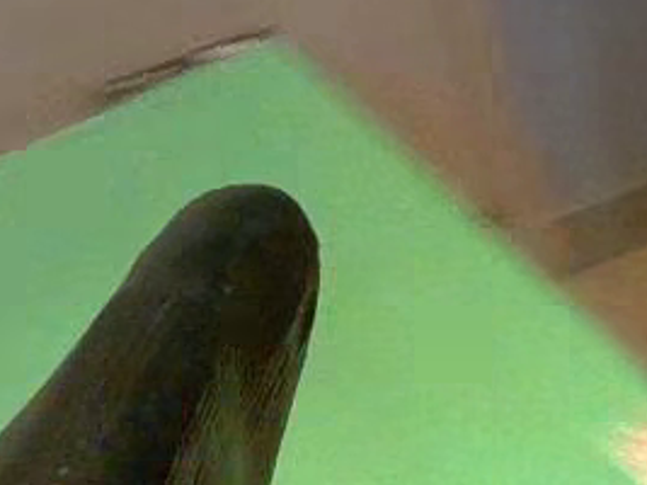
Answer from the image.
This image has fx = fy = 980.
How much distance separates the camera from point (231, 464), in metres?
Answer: Approximately 0.078 m.
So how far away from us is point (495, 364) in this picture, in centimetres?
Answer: I'd estimate 37.2 cm.
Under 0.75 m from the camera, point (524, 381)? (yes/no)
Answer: yes
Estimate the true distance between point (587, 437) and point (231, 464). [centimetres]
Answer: 27.5 cm
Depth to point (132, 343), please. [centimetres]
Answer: Its depth is about 7.4 cm.
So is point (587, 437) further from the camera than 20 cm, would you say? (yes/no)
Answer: yes
